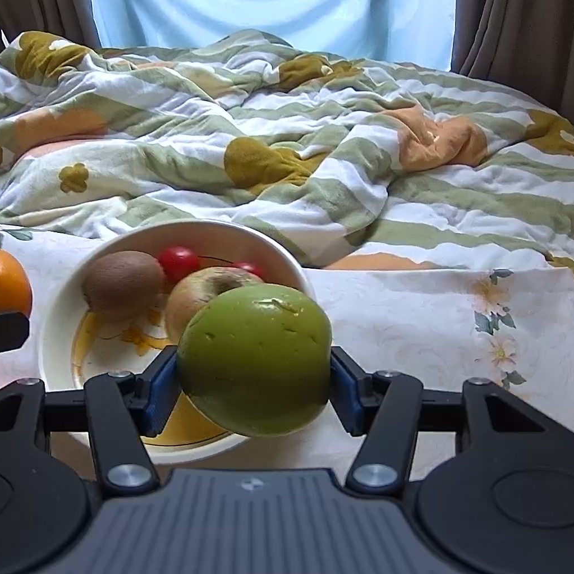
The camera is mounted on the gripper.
camera range to the small red fruit at (x=177, y=261) ... 0.317 meters
farther of the green apple and the kiwi ... the kiwi
the green apple width estimate ... 0.044 meters
